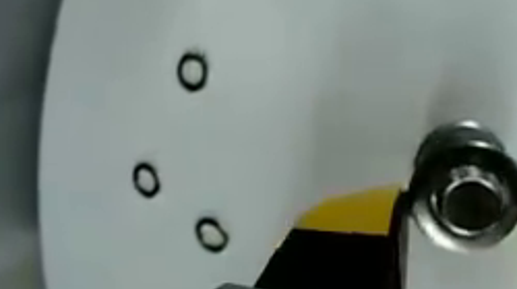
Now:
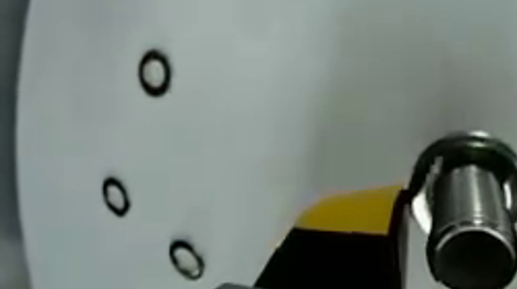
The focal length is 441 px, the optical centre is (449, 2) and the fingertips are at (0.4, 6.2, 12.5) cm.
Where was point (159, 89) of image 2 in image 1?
[196, 86]
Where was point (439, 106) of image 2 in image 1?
[440, 106]
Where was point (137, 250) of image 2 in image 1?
[163, 230]
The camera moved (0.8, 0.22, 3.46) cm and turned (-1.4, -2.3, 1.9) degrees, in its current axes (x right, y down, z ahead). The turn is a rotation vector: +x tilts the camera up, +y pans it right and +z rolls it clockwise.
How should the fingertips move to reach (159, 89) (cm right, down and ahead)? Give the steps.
Match in image 1: (196, 86)
Lens distortion: too large to triangulate
Estimated depth: about 14.6 cm
Right of the camera: about -11.6 cm
Down from the camera: about 3.5 cm
Offset = (right, down, depth) - fingertips = (-11.6, 3.5, 14.6) - (0.4, 6.2, 12.5) = (-12.0, -2.7, 2.1) cm
Would the fingertips close on that exact spot? no
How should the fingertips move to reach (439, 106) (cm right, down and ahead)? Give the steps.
Match in image 1: (440, 106)
Lens distortion: small
Corrected for the turn = (440, 106) rotated by (1.4, 2.3, -1.9) degrees = (461, 95)
Parallax in x = 461 - 439 = 22 px
Pixels from centre = 461 - 449 = 12 px
Depth = (focal length * move right - pixels from centre * move ahead) / parallax = (441 * 0.8 - 12 * 3.46) / 22 = (352.8 - 41.52) / 22 = 311.28 / 22 = 14.1 cm
Right of the camera = (x - centre x) * depth / focal length = (439 - 449) * 14.1 / 441 = -0.3 cm
Down from the camera = (y - centre y) * depth / focal length = (106 - 2) * 14.1 / 441 = 3.3 cm
Offset = (right, down, depth) - fingertips = (-0.3, 3.3, 14.1) - (0.4, 6.2, 12.5) = (-0.7, -2.9, 1.6) cm
Would the fingertips close on that exact spot? no
